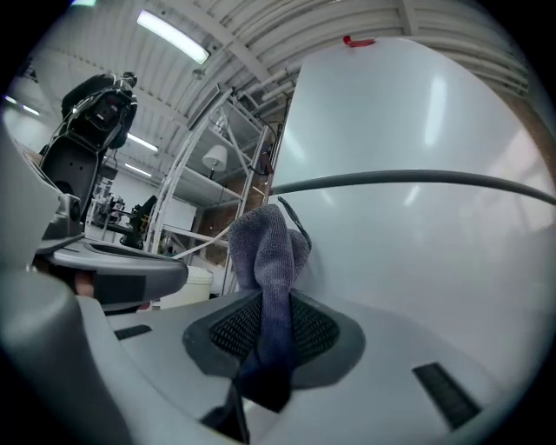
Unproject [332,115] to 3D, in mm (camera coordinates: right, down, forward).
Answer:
(90, -180, 169)

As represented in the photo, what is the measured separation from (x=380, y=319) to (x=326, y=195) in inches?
5.08

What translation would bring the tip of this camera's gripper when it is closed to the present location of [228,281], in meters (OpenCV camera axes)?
(-0.405, 0.425, 0.931)

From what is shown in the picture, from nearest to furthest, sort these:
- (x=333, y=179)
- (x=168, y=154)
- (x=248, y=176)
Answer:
(x=333, y=179) < (x=248, y=176) < (x=168, y=154)

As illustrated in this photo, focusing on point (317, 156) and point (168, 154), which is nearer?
point (317, 156)

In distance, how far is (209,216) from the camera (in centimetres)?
165.9

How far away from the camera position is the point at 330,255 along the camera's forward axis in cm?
11.9

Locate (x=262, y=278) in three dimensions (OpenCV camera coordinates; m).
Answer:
(-0.011, 0.042, 0.100)

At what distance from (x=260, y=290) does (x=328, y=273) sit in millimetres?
64

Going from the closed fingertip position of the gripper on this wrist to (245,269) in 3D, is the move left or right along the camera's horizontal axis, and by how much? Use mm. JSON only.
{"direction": "left", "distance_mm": 21}

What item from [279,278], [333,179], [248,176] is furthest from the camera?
[248,176]

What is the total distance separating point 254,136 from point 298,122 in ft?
4.92

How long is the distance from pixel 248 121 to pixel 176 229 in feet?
4.16

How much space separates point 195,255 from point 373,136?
2.01 m

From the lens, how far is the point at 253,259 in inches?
4.34

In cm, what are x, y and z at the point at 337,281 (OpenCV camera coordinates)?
(5.5, 5.1, 10.8)

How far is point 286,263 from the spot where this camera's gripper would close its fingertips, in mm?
27

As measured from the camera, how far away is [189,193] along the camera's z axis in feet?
3.90

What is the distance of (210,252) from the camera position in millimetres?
1431

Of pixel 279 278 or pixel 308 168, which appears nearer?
pixel 279 278

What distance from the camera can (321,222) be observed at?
0.13 metres

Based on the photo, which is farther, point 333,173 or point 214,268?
point 214,268

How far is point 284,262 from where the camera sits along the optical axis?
0.331 ft

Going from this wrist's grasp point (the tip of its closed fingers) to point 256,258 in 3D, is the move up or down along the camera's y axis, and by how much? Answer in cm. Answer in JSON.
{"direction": "up", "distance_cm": 2.5}

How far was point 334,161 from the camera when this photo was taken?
141 millimetres

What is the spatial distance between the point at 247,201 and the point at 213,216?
641 mm

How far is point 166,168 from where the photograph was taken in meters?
4.07
